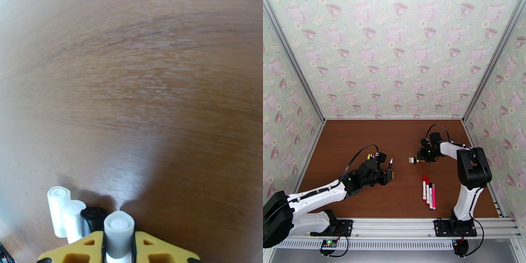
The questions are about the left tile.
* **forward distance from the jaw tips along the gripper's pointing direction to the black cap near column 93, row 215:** 0.8 centimetres
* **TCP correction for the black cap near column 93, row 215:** 1.9 centimetres to the left and 0.7 centimetres up
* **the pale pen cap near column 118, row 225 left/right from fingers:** 0.5 centimetres to the left
